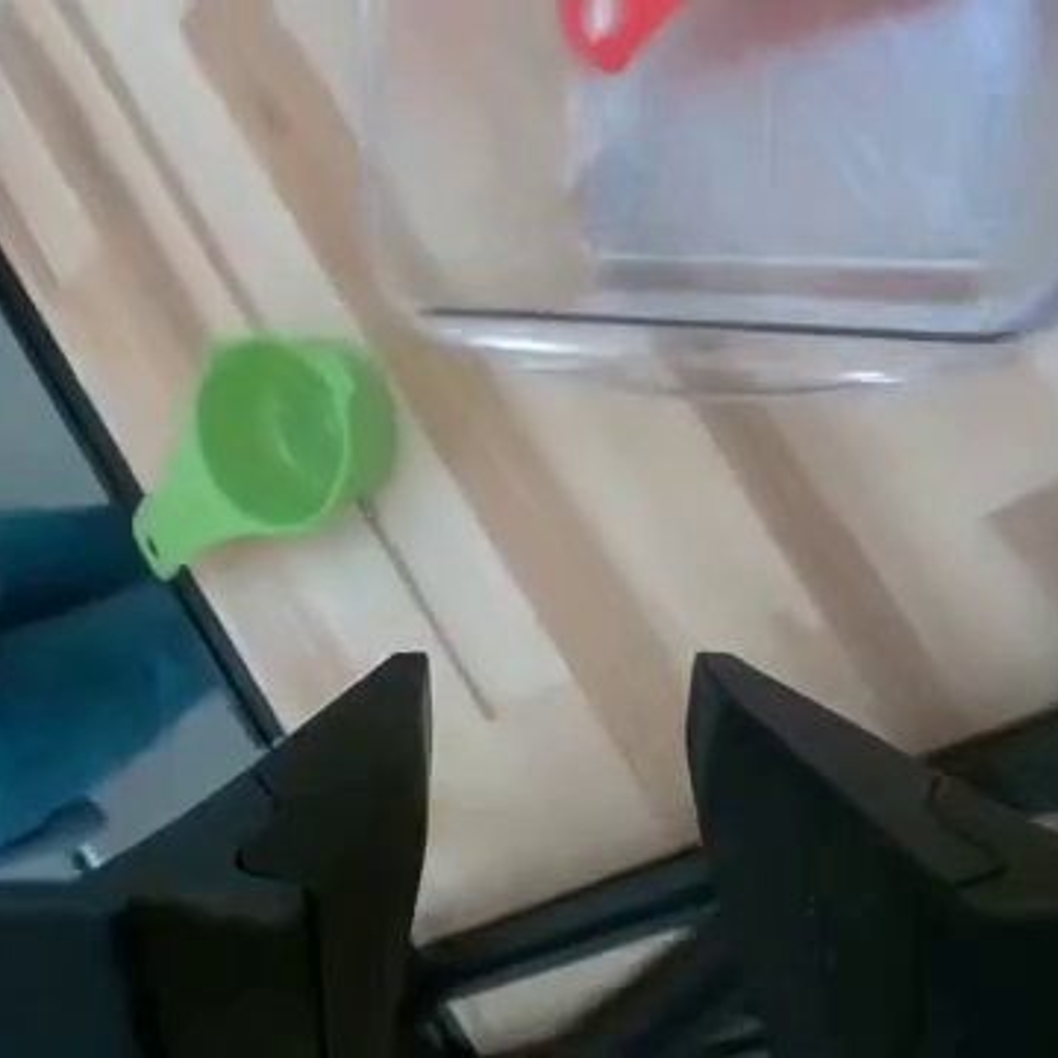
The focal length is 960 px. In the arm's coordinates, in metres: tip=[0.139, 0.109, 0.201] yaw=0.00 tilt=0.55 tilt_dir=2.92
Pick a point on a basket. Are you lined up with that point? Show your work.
Basket: at (786, 204)
Spot straight below the gripper: (874, 453)
Error right in the picture ≈ -0.030 m
Error up in the picture ≈ 0.071 m
Picture right, in the arm's axes = (cos(yaw), sin(yaw)) = (cos(0.00), sin(0.00)) = (1.000, 0.000)
Picture up, in the arm's axes = (-sin(yaw), cos(yaw)) = (0.000, 1.000)
Move = error right × picture right + error up × picture up = -0.030 × (1.000, 0.000) + 0.071 × (0.000, 1.000) = (-0.030, 0.071) m
Goal = tip + move = (0.139, 0.109) + (-0.030, 0.071) = (0.109, 0.180) m
Distance to move = √((-0.030)² + 0.071²) = 0.077 m
Lined up (within 0.02 m)? 0.077 ≥ 0.02, so no
